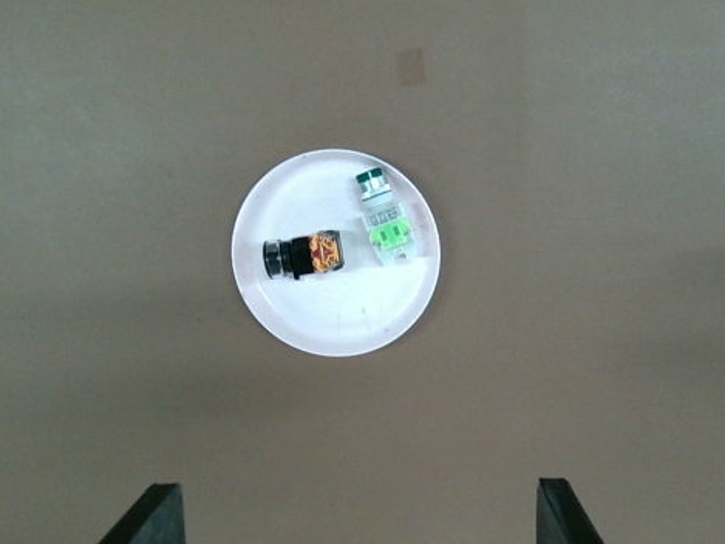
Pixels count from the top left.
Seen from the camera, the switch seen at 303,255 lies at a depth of 20.6 inches.
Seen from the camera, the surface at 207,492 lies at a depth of 23.6 inches.
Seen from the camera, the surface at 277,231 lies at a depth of 21.6 inches.
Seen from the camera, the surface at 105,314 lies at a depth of 22.8 inches.
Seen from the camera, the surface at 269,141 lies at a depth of 21.3 inches.
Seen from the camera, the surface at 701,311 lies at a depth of 21.0 inches.
